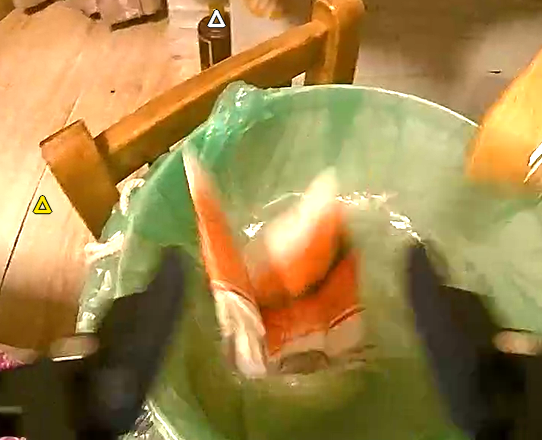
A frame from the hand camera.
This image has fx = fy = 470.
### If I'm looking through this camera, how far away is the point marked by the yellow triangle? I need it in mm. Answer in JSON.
{"answer_mm": 864}

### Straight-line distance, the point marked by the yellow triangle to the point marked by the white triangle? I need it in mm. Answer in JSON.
{"answer_mm": 521}

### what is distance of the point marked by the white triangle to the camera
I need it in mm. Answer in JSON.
{"answer_mm": 886}

